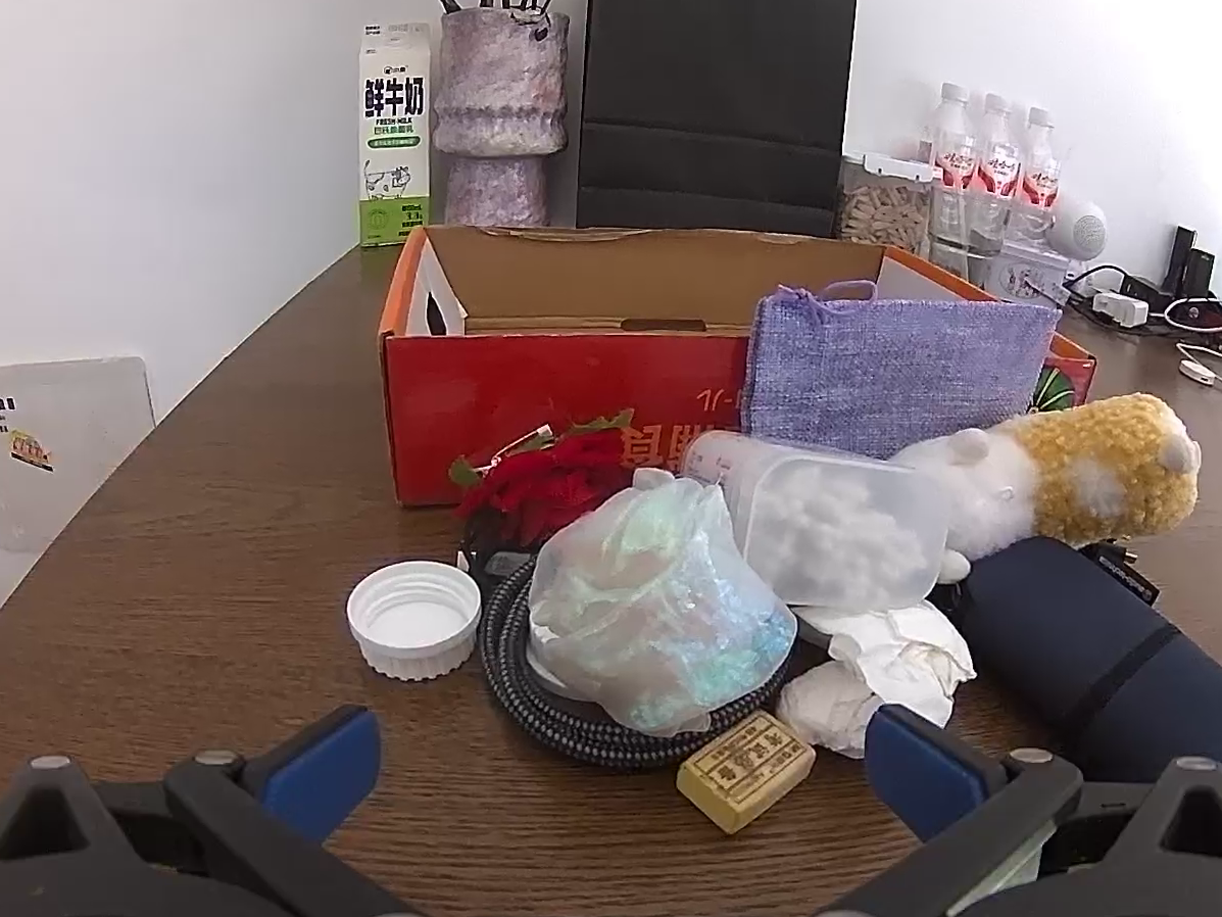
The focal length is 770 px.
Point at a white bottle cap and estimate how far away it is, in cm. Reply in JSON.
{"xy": [412, 618], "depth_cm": 22.4}
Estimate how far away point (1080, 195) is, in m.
0.784
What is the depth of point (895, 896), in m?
0.065
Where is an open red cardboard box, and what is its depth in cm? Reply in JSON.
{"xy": [530, 393], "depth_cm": 27.9}
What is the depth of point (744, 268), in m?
0.492
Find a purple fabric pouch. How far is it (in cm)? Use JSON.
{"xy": [897, 373], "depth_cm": 27.6}
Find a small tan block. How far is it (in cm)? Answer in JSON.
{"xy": [744, 771], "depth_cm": 18.5}
